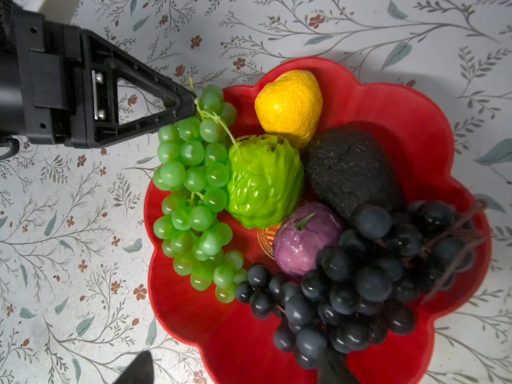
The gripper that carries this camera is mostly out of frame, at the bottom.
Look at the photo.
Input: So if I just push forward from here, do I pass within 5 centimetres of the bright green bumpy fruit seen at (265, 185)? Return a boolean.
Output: true
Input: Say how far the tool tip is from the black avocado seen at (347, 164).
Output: 15.0 centimetres
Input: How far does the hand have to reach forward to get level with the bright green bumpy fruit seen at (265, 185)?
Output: 12.0 centimetres
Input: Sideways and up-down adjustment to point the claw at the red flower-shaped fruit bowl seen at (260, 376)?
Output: right: 1.9 centimetres, down: 10.8 centimetres
